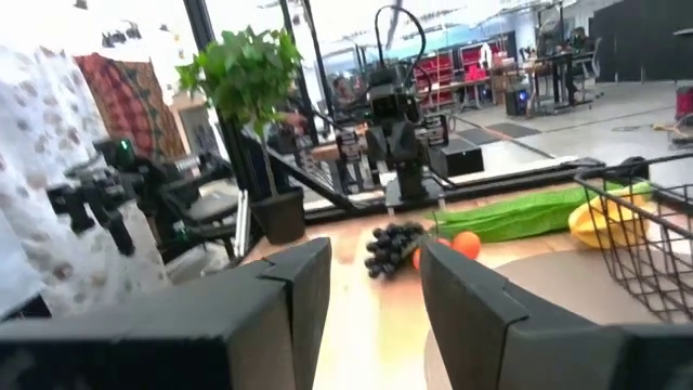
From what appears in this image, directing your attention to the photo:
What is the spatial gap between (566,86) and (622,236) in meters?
5.414

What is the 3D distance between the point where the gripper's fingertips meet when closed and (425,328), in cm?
30.1

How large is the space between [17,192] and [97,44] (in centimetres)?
250.3

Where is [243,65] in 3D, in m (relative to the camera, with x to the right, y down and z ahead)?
(-0.179, -0.225, 0.604)

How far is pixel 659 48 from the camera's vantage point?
13.445 feet

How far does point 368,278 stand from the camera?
511 millimetres

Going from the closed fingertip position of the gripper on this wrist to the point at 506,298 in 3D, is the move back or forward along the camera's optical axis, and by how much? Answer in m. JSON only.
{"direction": "back", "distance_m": 0.043}

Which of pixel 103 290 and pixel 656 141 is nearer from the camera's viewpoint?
pixel 103 290

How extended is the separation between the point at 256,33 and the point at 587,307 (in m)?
0.623

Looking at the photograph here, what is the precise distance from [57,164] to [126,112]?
763mm

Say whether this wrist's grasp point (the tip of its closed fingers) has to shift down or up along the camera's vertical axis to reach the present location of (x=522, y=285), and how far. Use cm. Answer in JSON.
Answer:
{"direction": "down", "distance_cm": 8.8}

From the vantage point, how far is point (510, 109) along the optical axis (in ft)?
16.349

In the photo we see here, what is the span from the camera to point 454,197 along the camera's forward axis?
28.24 inches

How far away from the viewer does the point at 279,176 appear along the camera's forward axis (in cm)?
74.0

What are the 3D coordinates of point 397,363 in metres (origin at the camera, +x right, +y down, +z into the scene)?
(0.049, 0.159, 0.330)

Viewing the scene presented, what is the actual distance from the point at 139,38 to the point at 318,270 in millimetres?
4248

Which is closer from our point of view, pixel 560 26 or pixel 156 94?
pixel 156 94

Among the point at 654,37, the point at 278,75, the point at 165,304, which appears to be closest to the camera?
the point at 165,304

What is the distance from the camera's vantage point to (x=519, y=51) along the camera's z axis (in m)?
4.755

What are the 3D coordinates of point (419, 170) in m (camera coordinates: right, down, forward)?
(0.148, -0.050, 0.710)

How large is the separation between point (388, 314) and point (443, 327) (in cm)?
34.7

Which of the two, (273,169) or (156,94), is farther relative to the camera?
(156,94)

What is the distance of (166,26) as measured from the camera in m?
3.599

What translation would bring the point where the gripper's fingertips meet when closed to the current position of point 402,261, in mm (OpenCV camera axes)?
(73, 81, 416)

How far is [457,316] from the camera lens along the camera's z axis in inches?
3.03

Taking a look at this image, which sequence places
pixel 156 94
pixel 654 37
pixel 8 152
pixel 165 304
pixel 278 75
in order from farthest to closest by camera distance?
pixel 654 37
pixel 156 94
pixel 8 152
pixel 278 75
pixel 165 304

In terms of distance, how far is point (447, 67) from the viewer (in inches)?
190.68
